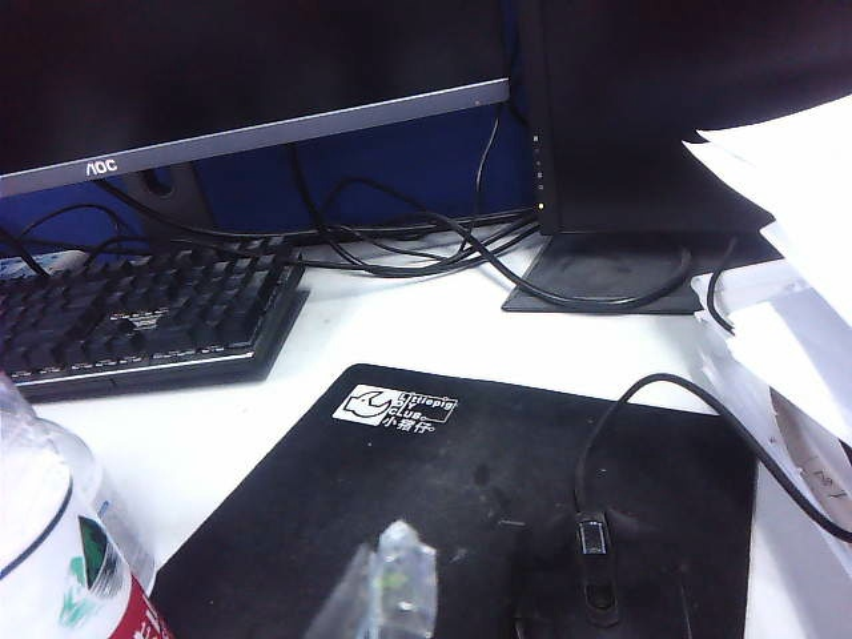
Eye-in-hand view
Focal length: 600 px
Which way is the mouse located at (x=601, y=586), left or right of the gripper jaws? Right, that's it.
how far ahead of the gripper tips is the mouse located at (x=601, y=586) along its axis Around 6.8 centimetres to go.
